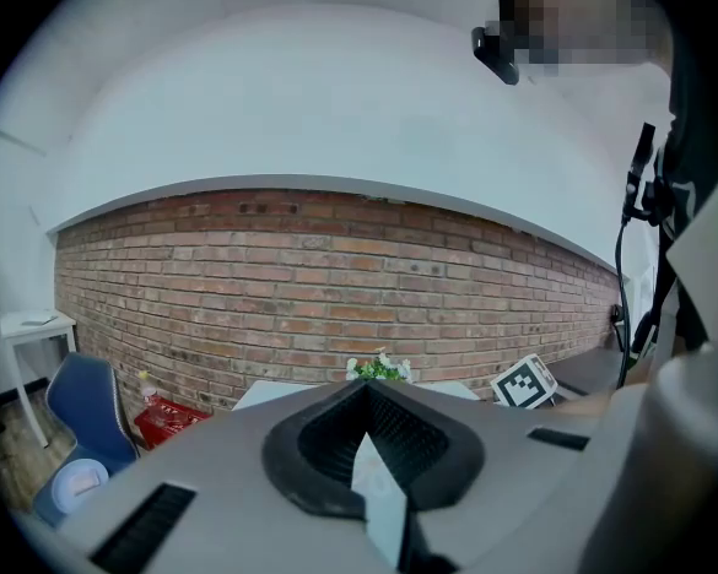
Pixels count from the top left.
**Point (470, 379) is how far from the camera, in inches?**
26.4 in

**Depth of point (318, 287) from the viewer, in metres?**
0.613 m

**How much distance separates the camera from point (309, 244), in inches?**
23.9 in

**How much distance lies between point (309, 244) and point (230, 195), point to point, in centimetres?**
37.6 cm

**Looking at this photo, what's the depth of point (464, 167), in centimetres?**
51.2 cm

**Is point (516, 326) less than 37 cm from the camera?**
no

